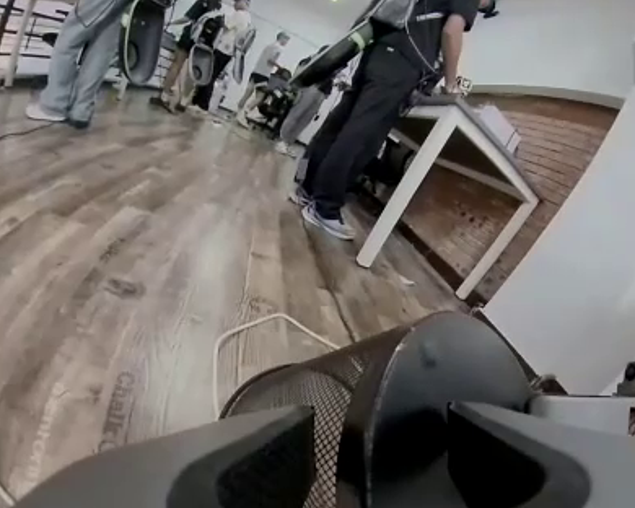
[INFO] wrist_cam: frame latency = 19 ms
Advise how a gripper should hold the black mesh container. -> Pinch its rim gently
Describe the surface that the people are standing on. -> A wood-plank floor
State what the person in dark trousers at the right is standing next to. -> The person is standing next to a table with pale legs.
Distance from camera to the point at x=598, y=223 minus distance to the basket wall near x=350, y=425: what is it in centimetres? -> The point at x=598, y=223 is 47.6cm farther back.
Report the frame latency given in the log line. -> The frame latency is 19 ms.
